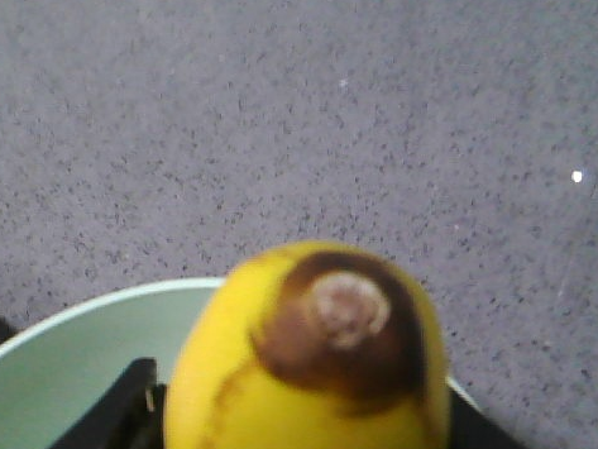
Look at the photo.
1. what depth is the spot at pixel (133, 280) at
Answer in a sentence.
Looking through the camera, the spot at pixel (133, 280) is about 33.4 cm away.
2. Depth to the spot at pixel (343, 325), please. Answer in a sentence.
The spot at pixel (343, 325) has a depth from the camera of 6.9 cm.
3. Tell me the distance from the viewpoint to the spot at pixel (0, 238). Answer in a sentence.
The distance between the lens and the spot at pixel (0, 238) is 36.8 cm.
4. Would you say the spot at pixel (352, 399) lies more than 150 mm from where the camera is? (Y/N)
N
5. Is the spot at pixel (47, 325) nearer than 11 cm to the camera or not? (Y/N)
N
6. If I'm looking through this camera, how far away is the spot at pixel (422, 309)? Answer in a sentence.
The spot at pixel (422, 309) appears at a camera distance of 7.7 cm.
